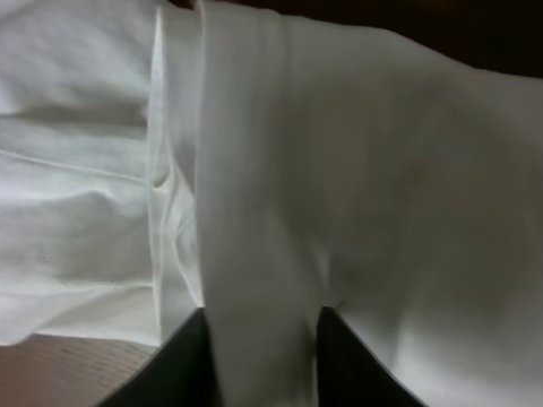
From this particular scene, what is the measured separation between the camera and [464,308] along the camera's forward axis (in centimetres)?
11.8

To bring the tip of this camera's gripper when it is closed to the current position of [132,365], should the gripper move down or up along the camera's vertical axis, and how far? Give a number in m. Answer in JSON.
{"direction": "down", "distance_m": 0.039}

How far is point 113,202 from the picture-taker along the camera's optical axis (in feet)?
0.359

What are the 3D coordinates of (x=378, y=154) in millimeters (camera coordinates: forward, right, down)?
(112, 33, -15)

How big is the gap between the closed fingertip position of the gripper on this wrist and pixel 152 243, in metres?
0.045

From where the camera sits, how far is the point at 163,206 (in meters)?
0.108

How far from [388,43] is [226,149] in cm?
6.0

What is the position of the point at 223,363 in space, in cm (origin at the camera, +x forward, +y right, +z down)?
(8.3, -1.1, 3.6)

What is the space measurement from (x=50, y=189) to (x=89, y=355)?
9.5 cm

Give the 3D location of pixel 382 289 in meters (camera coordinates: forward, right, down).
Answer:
(0.116, 0.035, 0.027)

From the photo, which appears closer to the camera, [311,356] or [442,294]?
[311,356]

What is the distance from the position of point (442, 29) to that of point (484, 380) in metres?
0.119

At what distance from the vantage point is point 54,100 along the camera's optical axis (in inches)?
4.09

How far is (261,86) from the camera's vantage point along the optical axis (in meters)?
0.102

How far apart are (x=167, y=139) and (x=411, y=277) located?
8.5 centimetres

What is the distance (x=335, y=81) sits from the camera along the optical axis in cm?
10.7

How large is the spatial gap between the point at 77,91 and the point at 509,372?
0.163m

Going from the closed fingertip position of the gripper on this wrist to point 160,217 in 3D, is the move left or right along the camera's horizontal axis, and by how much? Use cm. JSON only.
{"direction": "left", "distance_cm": 3.2}

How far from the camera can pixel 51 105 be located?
0.104m

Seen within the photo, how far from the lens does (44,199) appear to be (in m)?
0.106

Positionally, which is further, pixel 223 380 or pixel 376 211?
pixel 376 211

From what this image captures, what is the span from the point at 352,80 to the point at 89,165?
0.080m

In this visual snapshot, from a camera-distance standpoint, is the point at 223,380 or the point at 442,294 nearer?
the point at 223,380

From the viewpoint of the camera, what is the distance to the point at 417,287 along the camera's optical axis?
4.60 inches

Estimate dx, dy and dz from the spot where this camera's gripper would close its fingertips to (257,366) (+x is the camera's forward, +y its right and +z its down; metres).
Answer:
(-0.009, -0.002, 0.004)
